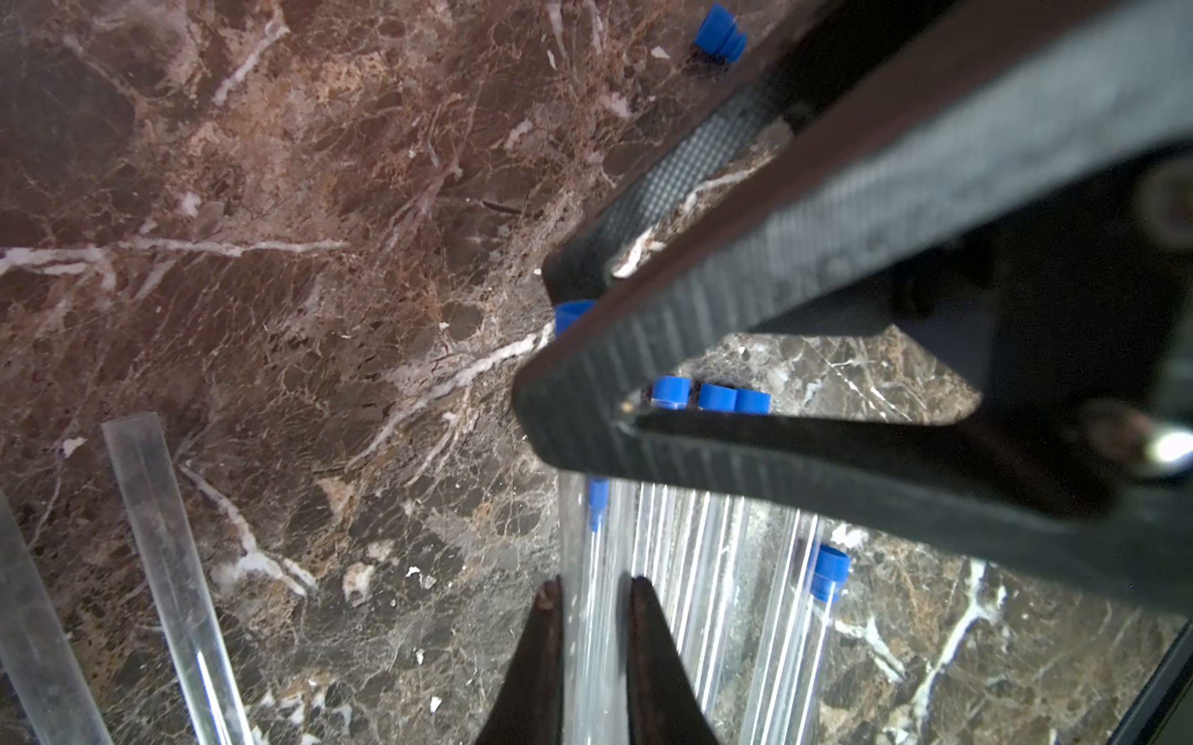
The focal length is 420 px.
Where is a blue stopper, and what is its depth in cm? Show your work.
Location: (830, 572)
Endpoints: (824, 601), (836, 549)
Span in the image = √((836 − 824)² + (601 − 549)²) = 53 px
Actual span ≈ 2.2 cm
Depth = focal length × actual span ÷ span in the image = 420 × 2.2 ÷ 53 = 17.4 cm
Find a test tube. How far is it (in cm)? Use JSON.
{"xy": [138, 454], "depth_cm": 16.8}
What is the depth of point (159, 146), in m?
0.170
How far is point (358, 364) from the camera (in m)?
0.177
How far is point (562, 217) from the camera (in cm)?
18.7
